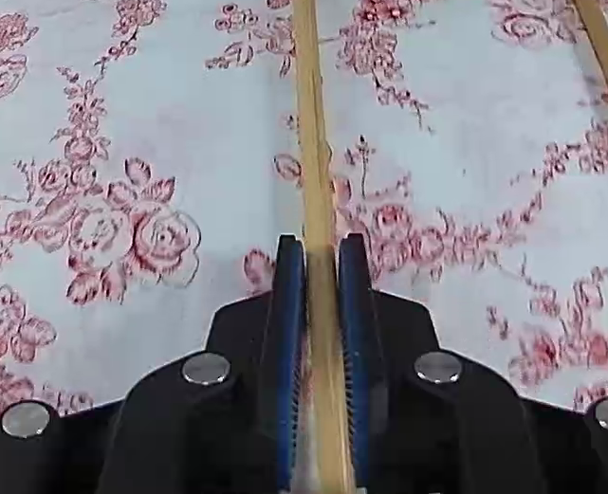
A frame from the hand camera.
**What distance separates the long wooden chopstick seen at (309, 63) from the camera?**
15.8 cm

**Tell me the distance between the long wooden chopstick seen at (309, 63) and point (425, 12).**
4.2 cm

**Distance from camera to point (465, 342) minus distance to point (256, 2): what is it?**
-4.8 cm

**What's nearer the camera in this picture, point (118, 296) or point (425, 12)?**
Point (118, 296)

